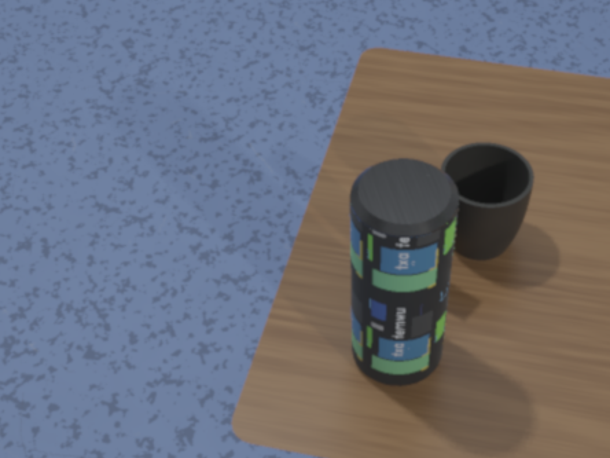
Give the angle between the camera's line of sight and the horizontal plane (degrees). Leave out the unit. 47
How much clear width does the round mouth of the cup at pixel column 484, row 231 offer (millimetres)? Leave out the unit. 51
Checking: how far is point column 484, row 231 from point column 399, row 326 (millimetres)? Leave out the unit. 109
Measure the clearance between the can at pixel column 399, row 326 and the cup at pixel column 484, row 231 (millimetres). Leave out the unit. 52
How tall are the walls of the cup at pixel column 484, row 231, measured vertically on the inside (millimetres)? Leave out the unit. 53
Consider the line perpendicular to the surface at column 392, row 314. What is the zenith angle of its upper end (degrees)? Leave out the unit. 90
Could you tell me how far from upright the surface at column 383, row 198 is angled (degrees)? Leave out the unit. 90
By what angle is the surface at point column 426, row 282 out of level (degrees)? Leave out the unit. 90
